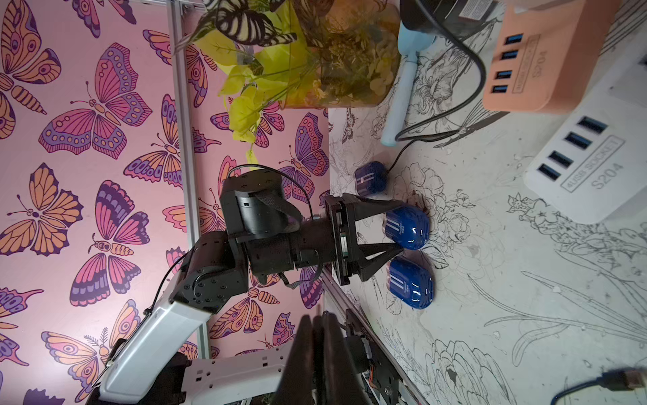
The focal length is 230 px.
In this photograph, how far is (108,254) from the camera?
2.041 ft

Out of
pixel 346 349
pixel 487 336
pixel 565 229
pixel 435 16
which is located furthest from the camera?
pixel 487 336

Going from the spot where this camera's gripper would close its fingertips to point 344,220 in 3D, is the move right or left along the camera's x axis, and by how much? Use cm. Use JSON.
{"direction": "right", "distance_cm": 3.2}

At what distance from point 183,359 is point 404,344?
1.204 ft

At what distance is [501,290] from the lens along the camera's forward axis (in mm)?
215

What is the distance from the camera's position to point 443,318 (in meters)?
0.28

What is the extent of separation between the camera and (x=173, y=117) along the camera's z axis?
626 mm

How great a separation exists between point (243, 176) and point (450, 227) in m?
0.25

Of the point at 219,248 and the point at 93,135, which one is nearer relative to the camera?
the point at 219,248

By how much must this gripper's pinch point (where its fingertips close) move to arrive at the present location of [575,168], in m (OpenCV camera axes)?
(0.157, -0.067, 0.043)

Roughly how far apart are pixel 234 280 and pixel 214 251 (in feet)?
0.13

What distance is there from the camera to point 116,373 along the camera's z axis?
270mm

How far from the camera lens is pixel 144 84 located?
600 millimetres

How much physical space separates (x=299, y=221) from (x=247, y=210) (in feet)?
0.21

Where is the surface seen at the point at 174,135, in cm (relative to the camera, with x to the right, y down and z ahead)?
(-39.8, -16.2, 63.1)

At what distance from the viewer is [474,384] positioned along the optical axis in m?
0.25

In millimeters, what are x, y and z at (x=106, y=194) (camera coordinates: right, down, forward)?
(-563, -9, 606)

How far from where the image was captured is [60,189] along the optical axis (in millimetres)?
578

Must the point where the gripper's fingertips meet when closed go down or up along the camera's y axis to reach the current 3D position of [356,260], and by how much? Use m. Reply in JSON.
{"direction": "down", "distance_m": 0.021}

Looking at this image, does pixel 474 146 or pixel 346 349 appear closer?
pixel 346 349

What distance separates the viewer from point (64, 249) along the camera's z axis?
23.42 inches

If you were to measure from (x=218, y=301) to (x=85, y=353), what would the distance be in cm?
71.8

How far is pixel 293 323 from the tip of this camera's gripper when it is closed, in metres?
0.78

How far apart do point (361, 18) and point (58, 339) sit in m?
1.01

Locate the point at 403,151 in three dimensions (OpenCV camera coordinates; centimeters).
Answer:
(12.5, -6.4, 33.2)

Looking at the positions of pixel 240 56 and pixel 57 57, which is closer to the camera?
pixel 240 56

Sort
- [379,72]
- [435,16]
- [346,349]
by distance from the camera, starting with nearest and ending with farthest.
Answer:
[346,349] → [435,16] → [379,72]
